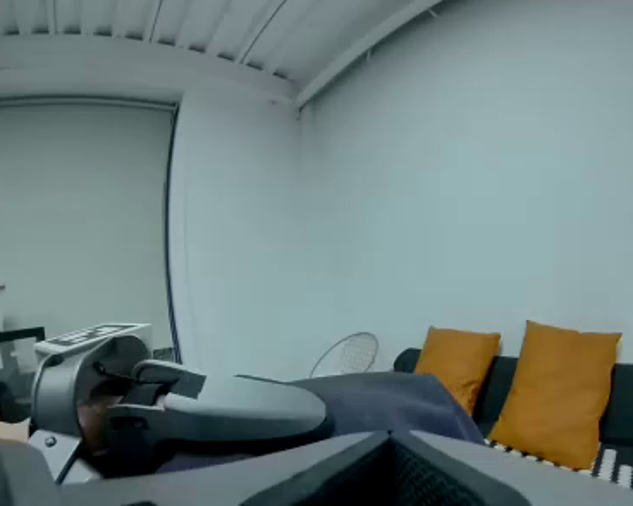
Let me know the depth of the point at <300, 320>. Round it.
7 feet
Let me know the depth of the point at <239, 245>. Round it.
7 feet
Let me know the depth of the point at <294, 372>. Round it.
7 feet
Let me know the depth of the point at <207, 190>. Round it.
6 feet
